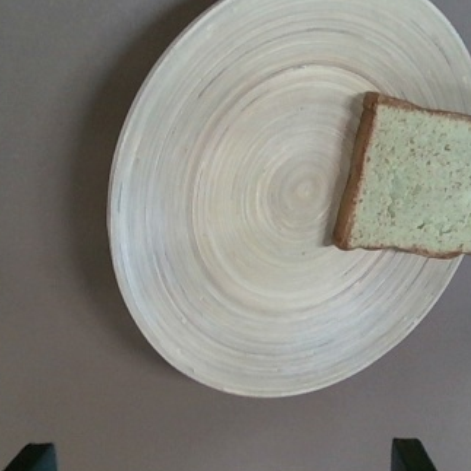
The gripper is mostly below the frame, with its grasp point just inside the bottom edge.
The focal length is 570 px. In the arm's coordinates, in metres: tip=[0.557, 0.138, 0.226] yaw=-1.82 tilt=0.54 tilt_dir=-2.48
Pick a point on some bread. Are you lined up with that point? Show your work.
Bread: at (438, 177)
Spot straight below the gripper: (86, 207)
Offset right in the image ≈ 0.248 m
Offset up in the image ≈ -0.006 m (measured in the arm's xy plane; from this camera angle, the point appears above the landing spot)
Image right, in the arm's axes = (cos(yaw), sin(yaw)) = (cos(-1.82), sin(-1.82)) = (-0.247, -0.969)
Image up, in the arm's axes = (-sin(yaw), cos(yaw)) = (0.969, -0.247)
Move = offset right × image right + offset up × image up = 0.248 × (-0.247, -0.969) + (-0.006) × (0.969, -0.247) = (-0.067, -0.239) m
Target = tip + move = (0.557, 0.138) + (-0.067, -0.239) = (0.490, -0.101) m
Distance to move = √((-0.067)² + (-0.239)²) = 0.248 m
Lined up (within 0.02 m)? 0.248 ≥ 0.02, so no
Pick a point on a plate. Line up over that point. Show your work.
Plate: at (231, 165)
Spot straight below the gripper: (86, 207)
Offset right in the image ≈ 0.096 m
Offset up in the image ≈ 0.016 m
Image right, in the arm's axes = (cos(yaw), sin(yaw)) = (cos(-1.82), sin(-1.82)) = (-0.247, -0.969)
Image up, in the arm's axes = (-sin(yaw), cos(yaw)) = (0.969, -0.247)
Move = offset right × image right + offset up × image up = 0.096 × (-0.247, -0.969) + 0.016 × (0.969, -0.247) = (-0.008, -0.097) m
Target = tip + move = (0.557, 0.138) + (-0.008, -0.097) = (0.549, 0.041) m
Distance to move = √((-0.008)² + (-0.097)²) = 0.097 m
Lined up before moving (within 0.02 m)? 0.097 ≥ 0.02, so no
